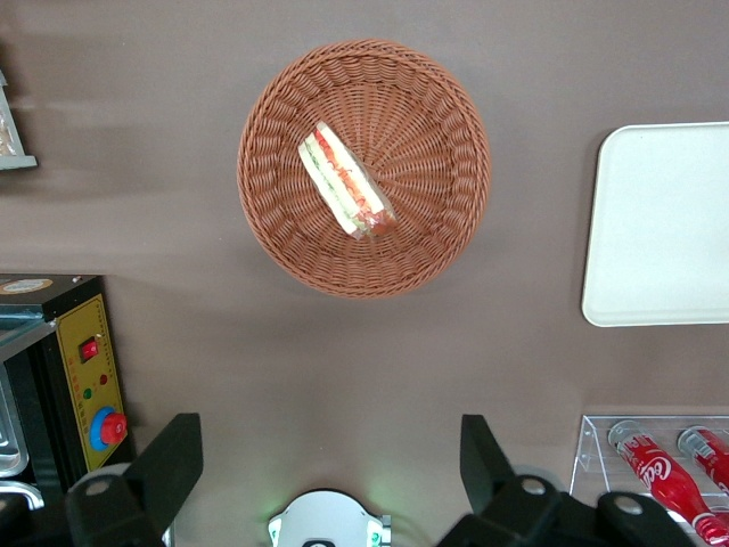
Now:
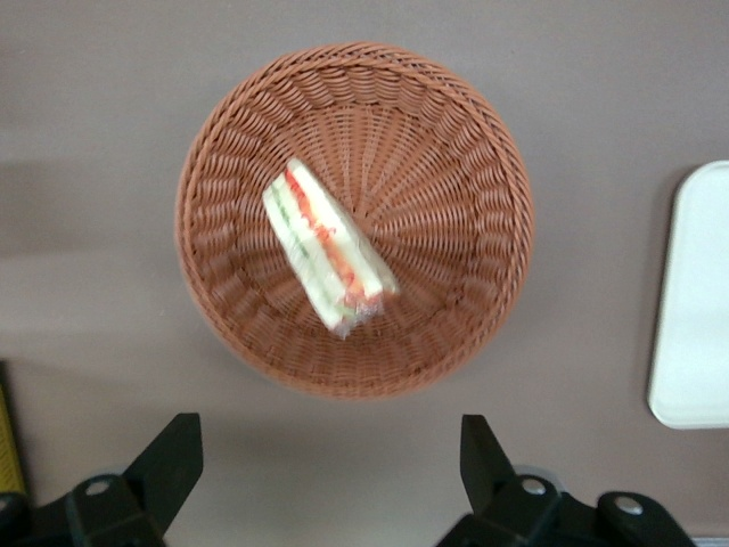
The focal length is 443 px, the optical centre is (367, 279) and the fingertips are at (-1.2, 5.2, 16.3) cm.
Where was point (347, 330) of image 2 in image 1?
[360, 236]
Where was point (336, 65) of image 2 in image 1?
[352, 55]
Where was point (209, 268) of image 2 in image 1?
[259, 201]
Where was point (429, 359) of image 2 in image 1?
[417, 268]
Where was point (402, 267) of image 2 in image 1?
[398, 202]
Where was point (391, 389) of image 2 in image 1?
[389, 289]
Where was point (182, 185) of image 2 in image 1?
[243, 139]
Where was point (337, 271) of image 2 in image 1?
[353, 197]
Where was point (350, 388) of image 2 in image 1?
[360, 288]
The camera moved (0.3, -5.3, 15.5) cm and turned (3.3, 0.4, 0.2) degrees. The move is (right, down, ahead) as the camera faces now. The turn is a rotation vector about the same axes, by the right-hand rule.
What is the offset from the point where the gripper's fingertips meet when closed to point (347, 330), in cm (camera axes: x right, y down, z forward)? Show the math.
Match in image 1: (360, 236)
Lens distortion: small
Without the rotation = (360, 236) rotated by (-3.3, -0.4, -0.2) degrees = (357, 262)
Disparity in y = 262 - 330 = -68 px
Pixels from centre = 262 - 279 = -17 px
Depth = (focal length * move down - pixels from centre * move ahead) / disparity = (443 * (-5.3) - (-17) * 15.5) / (-68) = (-2347.9 - (-263.5)) / (-68) = -2084.4 / (-68) = 30.7 cm
Right of the camera = (x - centre x) * depth / focal length = (347 - 367) * 30.7 / 443 = -1.4 cm
Down from the camera = (y - centre y) * depth / focal length = (330 - 279) * 30.7 / 443 = 3.5 cm
Offset = (right, down, depth) - fingertips = (-1.4, 3.5, 30.7) - (-1.2, 5.2, 16.3) = (-0.2, -1.7, 14.4) cm
Would closing now pinch that exact spot? no
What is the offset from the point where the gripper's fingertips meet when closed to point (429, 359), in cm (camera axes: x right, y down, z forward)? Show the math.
Match in image 1: (417, 268)
Lens distortion: small
Without the rotation = (417, 268) rotated by (-3.3, -0.4, -0.2) degrees = (414, 293)
Disparity in y = 293 - 359 = -66 px
Pixels from centre = 293 - 279 = 14 px
Depth = (focal length * move down - pixels from centre * move ahead) / disparity = (443 * (-5.3) - 14 * 15.5) / (-66) = (-2347.9 - 217) / (-66) = -2564.9 / (-66) = 38.9 cm
Right of the camera = (x - centre x) * depth / focal length = (429 - 367) * 38.9 / 443 = 5.4 cm
Down from the camera = (y - centre y) * depth / focal length = (359 - 279) * 38.9 / 443 = 7.0 cm
Offset = (right, down, depth) - fingertips = (5.4, 7.0, 38.9) - (-1.2, 5.2, 16.3) = (6.6, 1.8, 22.6) cm
Would closing now pinch that exact spot? no
